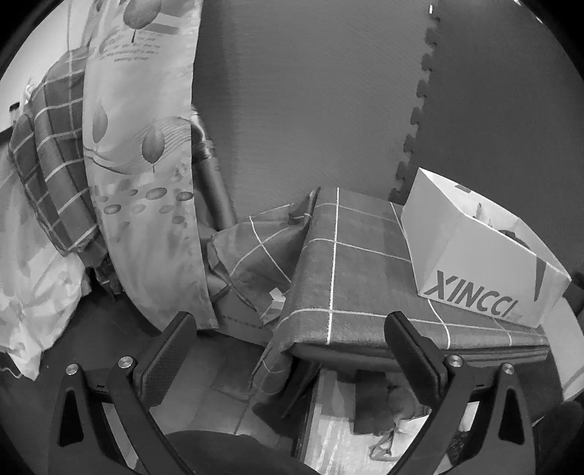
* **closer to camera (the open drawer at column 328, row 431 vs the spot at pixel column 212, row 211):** the open drawer at column 328, row 431
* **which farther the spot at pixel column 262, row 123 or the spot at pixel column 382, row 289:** the spot at pixel column 262, row 123
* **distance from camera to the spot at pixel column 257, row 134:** 54 cm
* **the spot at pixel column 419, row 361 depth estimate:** 7 cm
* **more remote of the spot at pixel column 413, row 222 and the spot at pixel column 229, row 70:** the spot at pixel column 229, row 70
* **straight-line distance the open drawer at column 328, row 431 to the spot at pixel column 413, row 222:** 37 cm
